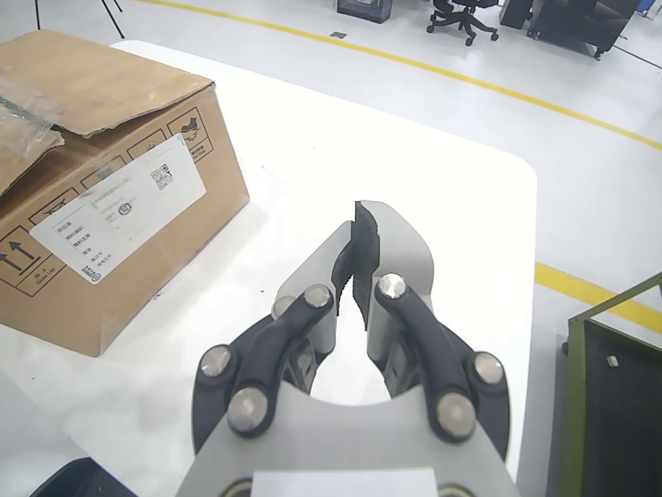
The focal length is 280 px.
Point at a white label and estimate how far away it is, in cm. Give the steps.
Position in the image: (100, 227)
Opposite edges: (60, 258), (192, 159)
Span in pixels = sqrt((192 - 60)**2 + (258 - 159)**2) = 165 px
Actual span ~ 12.7 cm
Distance from the camera = focal length * actual span / span in pixels = 280 * 12.7 / 165 = 21.6 cm
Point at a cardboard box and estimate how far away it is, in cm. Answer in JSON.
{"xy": [111, 202], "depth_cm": 21.1}
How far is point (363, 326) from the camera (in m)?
0.291
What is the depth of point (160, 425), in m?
0.227
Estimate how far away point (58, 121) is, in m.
0.185
